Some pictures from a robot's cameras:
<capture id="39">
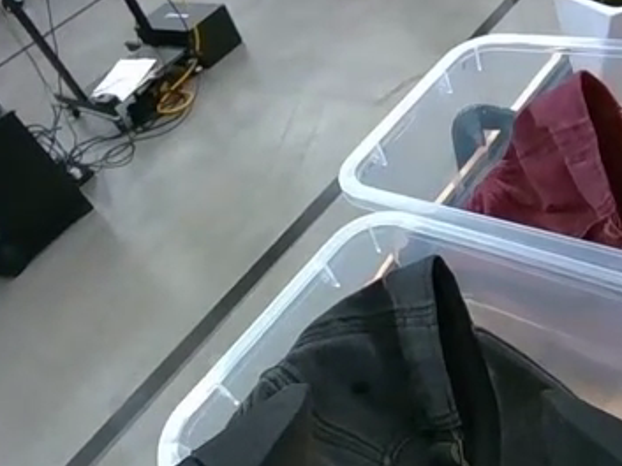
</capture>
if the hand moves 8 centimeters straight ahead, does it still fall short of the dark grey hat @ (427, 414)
Yes.
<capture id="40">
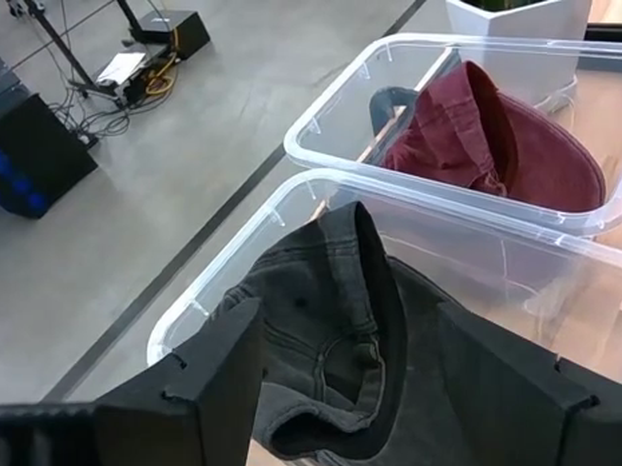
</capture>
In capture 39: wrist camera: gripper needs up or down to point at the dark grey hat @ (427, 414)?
Down.
